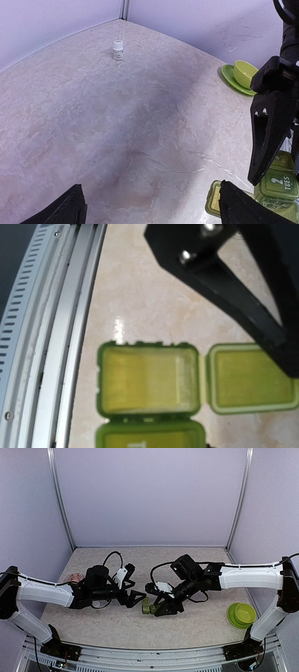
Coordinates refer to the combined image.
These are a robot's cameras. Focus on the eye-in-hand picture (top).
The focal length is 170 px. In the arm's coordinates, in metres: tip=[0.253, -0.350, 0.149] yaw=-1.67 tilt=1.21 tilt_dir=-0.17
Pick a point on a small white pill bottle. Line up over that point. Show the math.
Small white pill bottle: at (118, 50)
Spot straight below the gripper: (134, 217)
Gap right in the picture ≈ -0.068 m
Gap up in the picture ≈ 0.376 m
Picture right, in the arm's axes = (cos(yaw), sin(yaw)) = (cos(-1.67), sin(-1.67)) = (-0.099, -0.995)
Picture up, in the arm's axes = (-sin(yaw), cos(yaw)) = (0.995, -0.099)
Move = gap right × picture right + gap up × picture up = -0.068 × (-0.099, -0.995) + 0.376 × (0.995, -0.099) = (0.381, 0.030) m
Target = tip + move = (0.253, -0.350) + (0.381, 0.030) = (0.634, -0.320) m
Length of the move = √(0.381² + 0.030²) = 0.382 m
Lined up to begin with (within 0.02 m)? 0.382 ≥ 0.02, so no
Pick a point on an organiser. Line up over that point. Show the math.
Organiser: at (280, 187)
Spot straight below the gripper: (134, 217)
Gap right in the picture ≈ 0.105 m
Gap up in the picture ≈ -0.009 m (as if seen from straight overhead; perspective puts the point's pixel above the landing spot)
Picture right, in the arm's axes = (cos(yaw), sin(yaw)) = (cos(-1.67), sin(-1.67)) = (-0.099, -0.995)
Picture up, in the arm's axes = (-sin(yaw), cos(yaw)) = (0.995, -0.099)
Move = gap right × picture right + gap up × picture up = 0.105 × (-0.099, -0.995) + (-0.009) × (0.995, -0.099) = (-0.019, -0.104) m
Target = tip + move = (0.253, -0.350) + (-0.019, -0.104) = (0.234, -0.454) m
Length of the move = √((-0.019)² + (-0.104)²) = 0.106 m
Lined up to begin with (within 0.02 m)? 0.106 ≥ 0.02, so no
